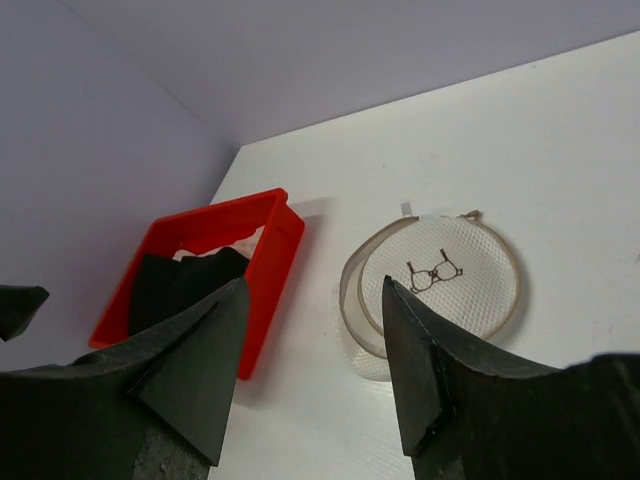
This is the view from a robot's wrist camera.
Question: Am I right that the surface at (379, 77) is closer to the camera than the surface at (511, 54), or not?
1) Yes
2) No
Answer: 2)

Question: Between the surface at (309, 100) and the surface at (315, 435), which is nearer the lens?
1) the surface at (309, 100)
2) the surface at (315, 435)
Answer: 2)

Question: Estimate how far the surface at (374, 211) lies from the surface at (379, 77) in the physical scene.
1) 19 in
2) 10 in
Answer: 2)

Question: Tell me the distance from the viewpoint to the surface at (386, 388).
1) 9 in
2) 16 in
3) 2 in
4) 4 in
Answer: 2)

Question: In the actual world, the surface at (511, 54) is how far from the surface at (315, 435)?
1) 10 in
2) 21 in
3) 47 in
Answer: 2)

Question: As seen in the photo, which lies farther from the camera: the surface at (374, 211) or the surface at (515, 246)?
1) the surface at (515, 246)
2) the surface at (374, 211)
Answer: 2)

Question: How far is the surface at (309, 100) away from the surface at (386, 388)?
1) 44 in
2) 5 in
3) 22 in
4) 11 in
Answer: 3)

